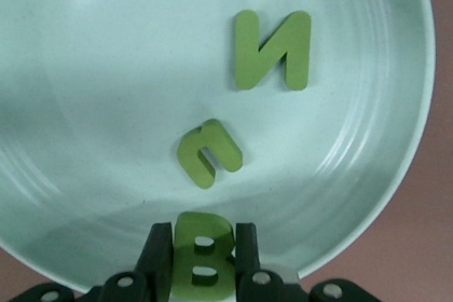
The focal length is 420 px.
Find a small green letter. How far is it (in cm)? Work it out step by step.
Position in the image: (289, 42)
Edge pixels: (235, 49), (308, 50)
Size in the image = √((308 − 235)² + (50 − 49)²) = 73 px
True size ≈ 2.9 cm
Distance = focal length × true size ÷ size in the image = 420 × 2.9 ÷ 73 = 16.7 cm
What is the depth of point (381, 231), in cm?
19.6
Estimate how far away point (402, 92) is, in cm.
15.7
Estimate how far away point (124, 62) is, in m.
0.177
